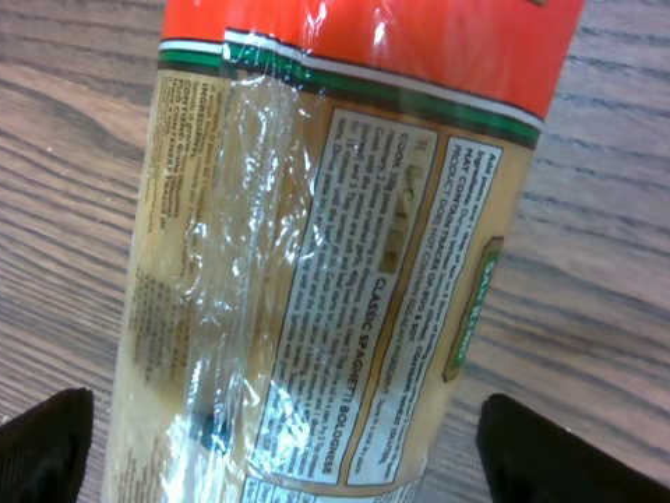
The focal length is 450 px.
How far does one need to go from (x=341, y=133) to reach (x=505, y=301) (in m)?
0.070

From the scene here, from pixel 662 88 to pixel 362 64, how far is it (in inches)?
2.94

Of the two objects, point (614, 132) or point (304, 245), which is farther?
point (614, 132)

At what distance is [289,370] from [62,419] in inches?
1.74

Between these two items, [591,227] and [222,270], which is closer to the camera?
[222,270]

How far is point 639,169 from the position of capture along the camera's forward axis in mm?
107

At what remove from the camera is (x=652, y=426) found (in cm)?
11.8

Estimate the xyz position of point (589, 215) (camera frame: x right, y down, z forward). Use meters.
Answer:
(0.058, -0.008, 0.110)

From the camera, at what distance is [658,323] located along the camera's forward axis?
0.371 feet

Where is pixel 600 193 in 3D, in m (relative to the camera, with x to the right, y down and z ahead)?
(0.060, -0.013, 0.109)

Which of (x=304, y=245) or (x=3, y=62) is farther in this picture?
(x=3, y=62)

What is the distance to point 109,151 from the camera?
123mm

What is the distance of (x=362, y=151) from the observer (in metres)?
0.070

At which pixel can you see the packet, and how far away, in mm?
[318, 238], 72 mm

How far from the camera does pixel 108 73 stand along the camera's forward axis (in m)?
0.118

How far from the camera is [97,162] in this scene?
124mm

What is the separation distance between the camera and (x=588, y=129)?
0.107 meters
